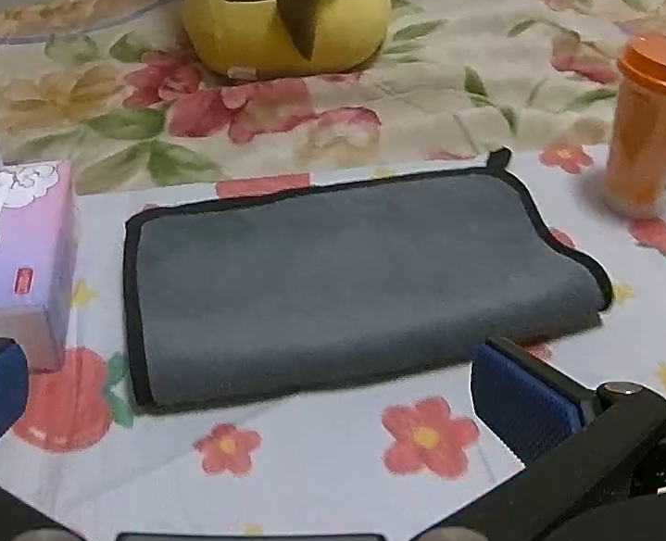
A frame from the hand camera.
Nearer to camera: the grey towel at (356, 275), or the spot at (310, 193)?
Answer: The grey towel at (356, 275)
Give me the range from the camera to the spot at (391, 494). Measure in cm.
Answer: Roughly 34.8 cm
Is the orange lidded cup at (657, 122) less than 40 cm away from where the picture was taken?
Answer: No
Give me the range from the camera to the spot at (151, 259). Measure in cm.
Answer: Roughly 46.2 cm
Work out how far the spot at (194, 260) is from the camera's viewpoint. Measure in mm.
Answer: Roughly 465 mm
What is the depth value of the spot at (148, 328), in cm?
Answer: Roughly 40.1 cm
